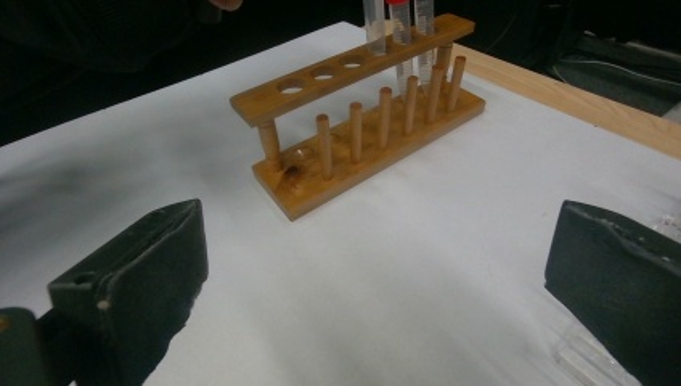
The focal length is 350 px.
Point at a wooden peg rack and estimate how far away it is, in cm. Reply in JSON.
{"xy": [305, 172], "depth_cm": 30.1}
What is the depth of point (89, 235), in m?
0.284
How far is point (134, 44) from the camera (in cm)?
24.1
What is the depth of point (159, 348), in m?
0.069
